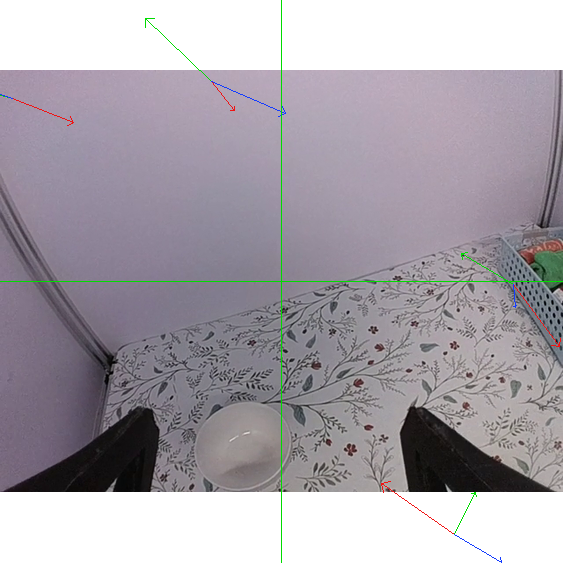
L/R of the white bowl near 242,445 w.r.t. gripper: left
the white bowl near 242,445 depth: 350 mm
